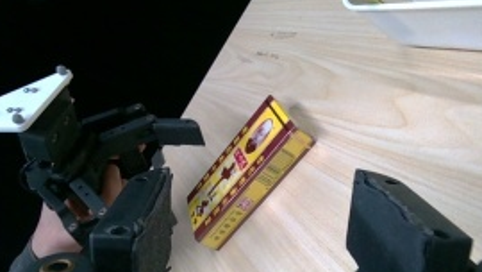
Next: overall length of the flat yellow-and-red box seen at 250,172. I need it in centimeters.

11.9

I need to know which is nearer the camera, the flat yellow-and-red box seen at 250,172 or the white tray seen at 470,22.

white tray

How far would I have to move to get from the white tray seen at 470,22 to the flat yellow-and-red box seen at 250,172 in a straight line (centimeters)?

16.4

